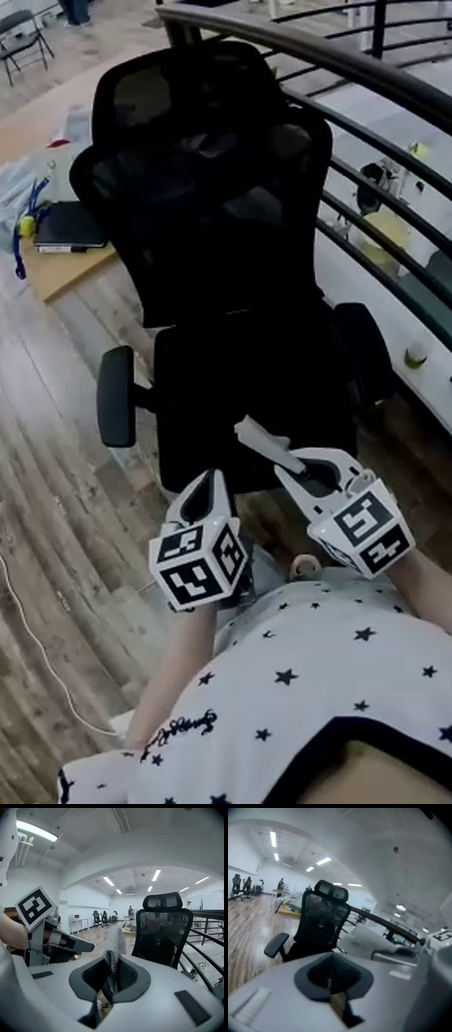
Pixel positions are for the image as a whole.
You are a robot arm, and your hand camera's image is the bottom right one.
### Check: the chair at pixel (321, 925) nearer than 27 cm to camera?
no

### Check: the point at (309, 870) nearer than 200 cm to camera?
no

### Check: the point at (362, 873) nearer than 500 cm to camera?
yes

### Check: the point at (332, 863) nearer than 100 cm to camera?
no

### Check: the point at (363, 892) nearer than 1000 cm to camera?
yes

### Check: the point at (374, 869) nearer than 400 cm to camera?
yes

